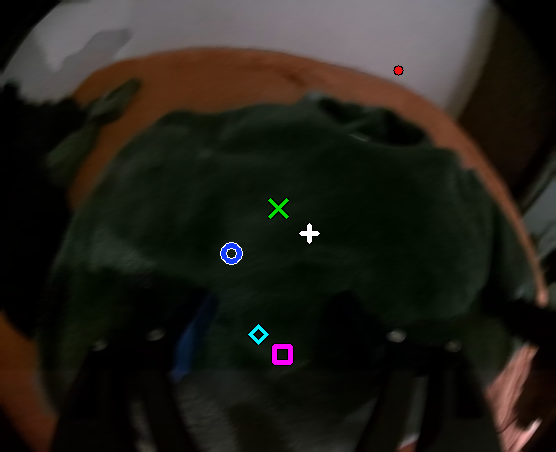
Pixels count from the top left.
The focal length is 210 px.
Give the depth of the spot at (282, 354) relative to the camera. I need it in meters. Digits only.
0.087

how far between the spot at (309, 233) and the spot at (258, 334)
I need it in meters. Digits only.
0.061

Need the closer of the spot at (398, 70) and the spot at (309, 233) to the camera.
spot at (309, 233)

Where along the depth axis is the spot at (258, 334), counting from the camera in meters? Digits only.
0.092

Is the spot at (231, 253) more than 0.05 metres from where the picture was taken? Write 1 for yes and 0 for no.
1

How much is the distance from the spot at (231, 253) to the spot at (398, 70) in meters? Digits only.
1.236

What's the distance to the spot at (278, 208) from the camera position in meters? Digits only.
0.128

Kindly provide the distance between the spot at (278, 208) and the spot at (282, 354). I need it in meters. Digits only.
0.082

